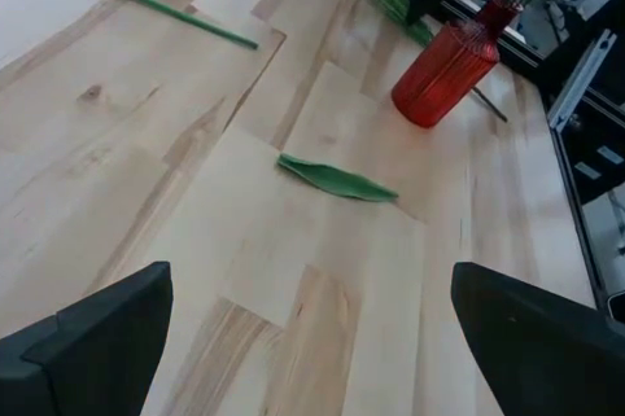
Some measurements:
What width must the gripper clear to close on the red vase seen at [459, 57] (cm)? 5.5
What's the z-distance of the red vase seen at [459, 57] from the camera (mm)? 365
